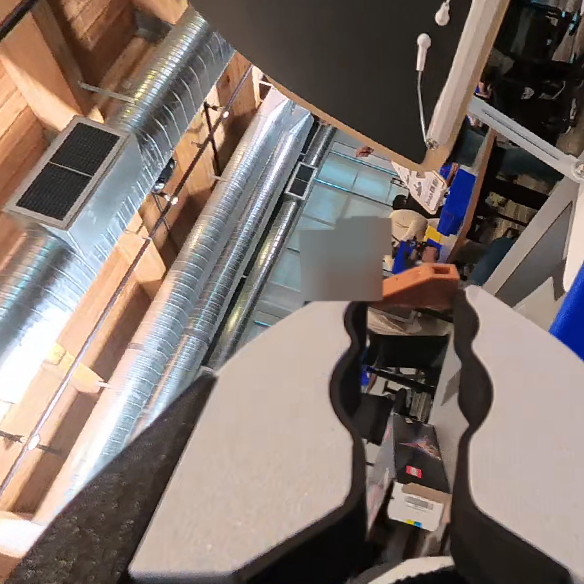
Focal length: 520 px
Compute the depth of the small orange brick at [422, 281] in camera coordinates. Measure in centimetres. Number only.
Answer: 13.3
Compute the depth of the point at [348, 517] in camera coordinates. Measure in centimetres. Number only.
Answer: 6.9
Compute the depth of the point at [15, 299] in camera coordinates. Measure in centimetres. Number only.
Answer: 294.4
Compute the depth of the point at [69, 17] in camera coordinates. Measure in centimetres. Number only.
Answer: 384.9
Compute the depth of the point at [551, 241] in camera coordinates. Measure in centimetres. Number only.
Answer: 52.9
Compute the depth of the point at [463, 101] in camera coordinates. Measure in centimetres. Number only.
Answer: 43.5
